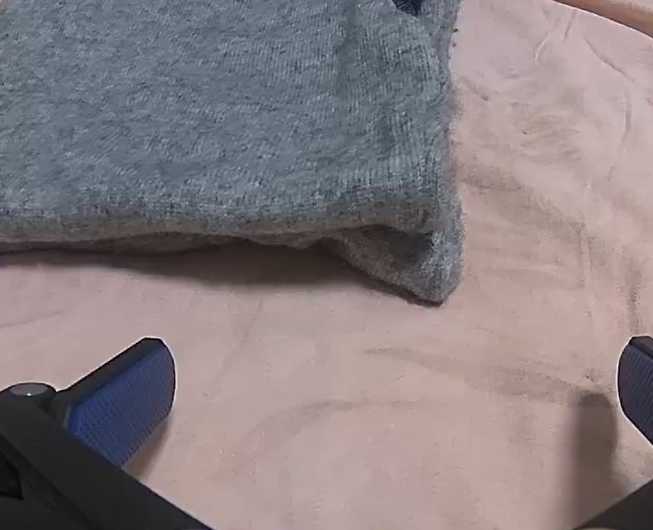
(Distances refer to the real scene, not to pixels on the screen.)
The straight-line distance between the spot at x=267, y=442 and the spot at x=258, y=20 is 15 centimetres.
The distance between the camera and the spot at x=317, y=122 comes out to 20 centimetres.
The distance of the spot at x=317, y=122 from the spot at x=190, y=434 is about 10 centimetres.
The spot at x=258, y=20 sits 24 centimetres from the camera.
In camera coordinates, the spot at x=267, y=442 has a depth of 16 centimetres.
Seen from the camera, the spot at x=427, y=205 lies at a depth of 18 centimetres.
